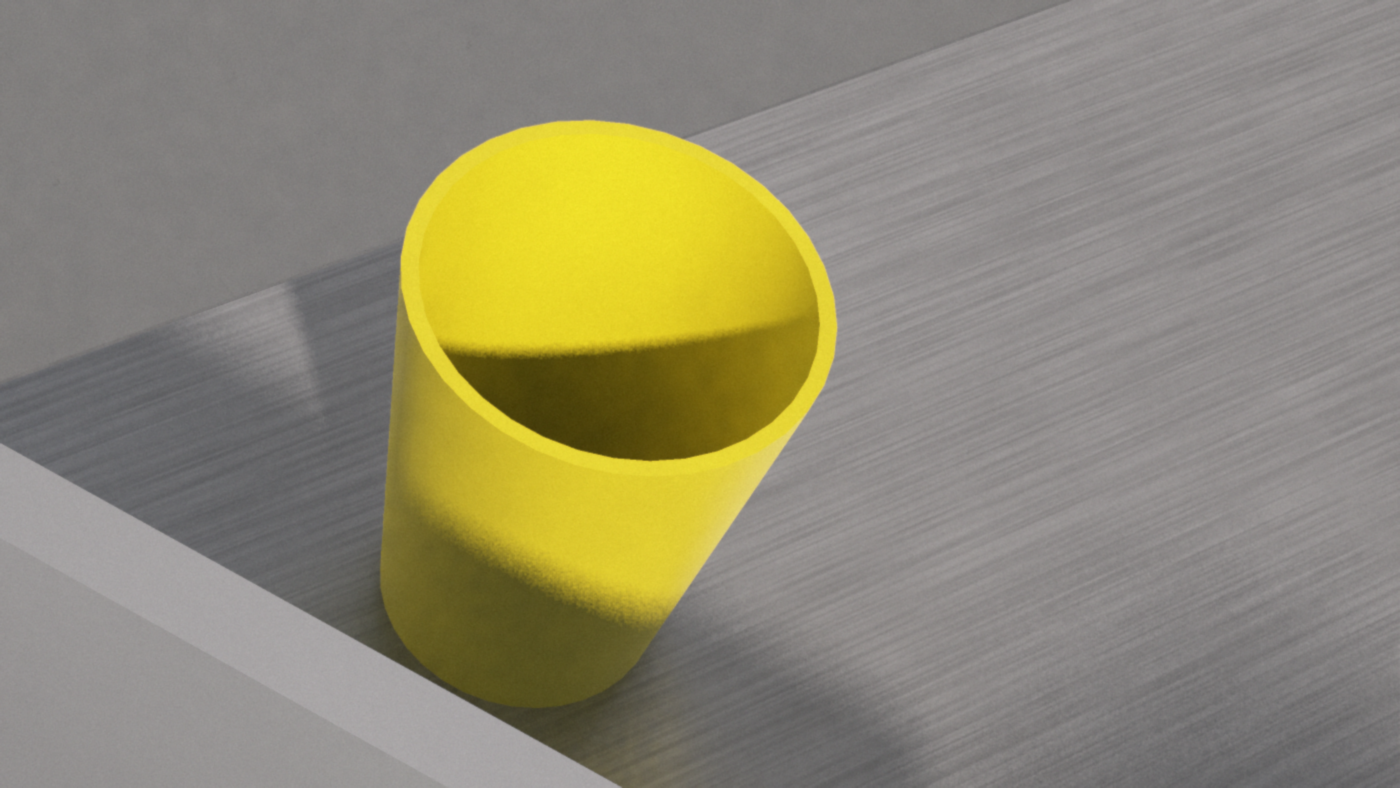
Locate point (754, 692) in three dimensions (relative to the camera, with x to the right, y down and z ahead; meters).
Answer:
(0.010, 0.055, 0.709)

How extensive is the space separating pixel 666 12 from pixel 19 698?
134.2 cm

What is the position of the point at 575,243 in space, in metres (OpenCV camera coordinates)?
(-0.022, -0.027, 0.679)

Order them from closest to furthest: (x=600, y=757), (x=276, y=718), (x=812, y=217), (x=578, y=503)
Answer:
(x=276, y=718) < (x=578, y=503) < (x=600, y=757) < (x=812, y=217)

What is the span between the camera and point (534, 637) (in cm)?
67.1

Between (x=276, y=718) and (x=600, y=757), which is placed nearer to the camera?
(x=276, y=718)

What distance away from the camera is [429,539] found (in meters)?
0.662

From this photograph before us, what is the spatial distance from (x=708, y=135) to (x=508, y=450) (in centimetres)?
18.1

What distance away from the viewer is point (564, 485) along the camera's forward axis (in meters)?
0.624

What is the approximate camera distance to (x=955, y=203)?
0.793m

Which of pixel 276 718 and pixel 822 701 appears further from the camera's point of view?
pixel 822 701

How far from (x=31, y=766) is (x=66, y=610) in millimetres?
41

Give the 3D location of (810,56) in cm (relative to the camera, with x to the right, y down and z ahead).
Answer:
(5.3, -16.2, 184.1)

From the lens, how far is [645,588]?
26.01 inches

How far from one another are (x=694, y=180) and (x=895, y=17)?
1.217 metres

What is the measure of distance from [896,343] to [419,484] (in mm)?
145

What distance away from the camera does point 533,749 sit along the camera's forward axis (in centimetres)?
49.0

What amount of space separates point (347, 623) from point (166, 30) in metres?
1.096

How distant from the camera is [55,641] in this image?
0.502 m

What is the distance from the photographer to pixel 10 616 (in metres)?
0.503

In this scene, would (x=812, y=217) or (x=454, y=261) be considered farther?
(x=812, y=217)

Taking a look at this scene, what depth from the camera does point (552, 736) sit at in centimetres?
69.4

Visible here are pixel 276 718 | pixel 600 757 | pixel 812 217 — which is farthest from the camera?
pixel 812 217
